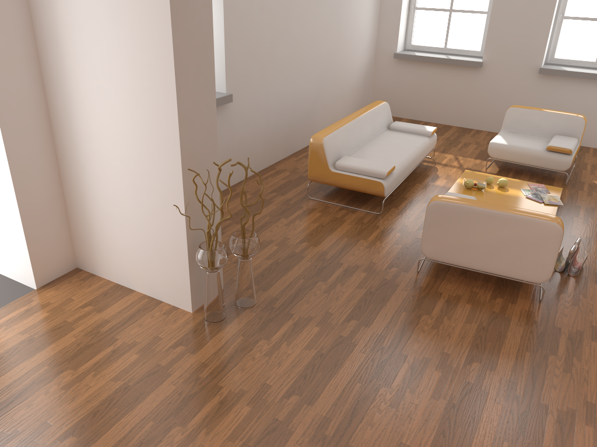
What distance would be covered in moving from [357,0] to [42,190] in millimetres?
5309

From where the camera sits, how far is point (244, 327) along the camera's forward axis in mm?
3360

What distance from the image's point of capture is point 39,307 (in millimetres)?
3490

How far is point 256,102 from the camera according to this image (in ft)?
18.3

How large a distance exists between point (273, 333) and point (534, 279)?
1.87 m

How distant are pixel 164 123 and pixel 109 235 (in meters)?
1.07

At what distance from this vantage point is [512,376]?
303 cm

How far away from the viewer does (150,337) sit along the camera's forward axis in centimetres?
324

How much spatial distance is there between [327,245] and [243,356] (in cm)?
154

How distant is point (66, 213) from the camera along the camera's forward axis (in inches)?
148

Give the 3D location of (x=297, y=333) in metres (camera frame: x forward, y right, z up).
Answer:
(3.32, -0.01, -0.71)

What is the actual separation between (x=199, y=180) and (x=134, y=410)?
1366mm

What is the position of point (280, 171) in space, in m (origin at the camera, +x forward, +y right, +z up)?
(5.98, -0.21, 0.60)

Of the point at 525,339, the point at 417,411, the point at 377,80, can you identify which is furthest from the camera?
the point at 377,80

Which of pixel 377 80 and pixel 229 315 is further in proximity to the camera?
pixel 377 80

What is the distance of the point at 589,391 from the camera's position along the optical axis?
2.93 m

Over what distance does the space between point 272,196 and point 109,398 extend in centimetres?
293

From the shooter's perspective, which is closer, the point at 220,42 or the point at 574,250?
the point at 574,250

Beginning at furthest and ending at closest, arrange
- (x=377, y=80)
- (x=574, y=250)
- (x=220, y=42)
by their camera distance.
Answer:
1. (x=377, y=80)
2. (x=220, y=42)
3. (x=574, y=250)

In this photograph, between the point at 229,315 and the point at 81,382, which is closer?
the point at 81,382

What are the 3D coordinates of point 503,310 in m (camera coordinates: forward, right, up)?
(3.62, 1.44, -0.61)

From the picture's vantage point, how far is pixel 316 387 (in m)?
2.90

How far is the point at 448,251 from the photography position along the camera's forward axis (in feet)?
12.5
